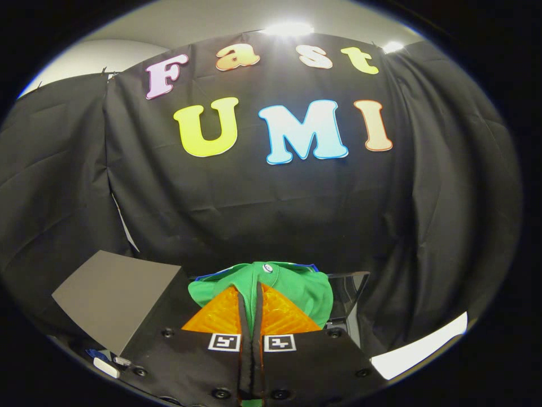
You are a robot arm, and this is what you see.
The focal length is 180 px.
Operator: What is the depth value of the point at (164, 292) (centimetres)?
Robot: Estimated at 28.2 cm.
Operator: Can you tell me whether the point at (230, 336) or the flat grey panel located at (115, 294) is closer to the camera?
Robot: The point at (230, 336), I think.
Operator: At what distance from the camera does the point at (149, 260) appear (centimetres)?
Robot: Roughly 88.8 cm.
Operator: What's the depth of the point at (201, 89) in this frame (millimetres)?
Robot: Estimated at 693 mm.
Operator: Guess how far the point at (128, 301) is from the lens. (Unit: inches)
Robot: Its depth is about 9.4 in.
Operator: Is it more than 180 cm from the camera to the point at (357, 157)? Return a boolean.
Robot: False
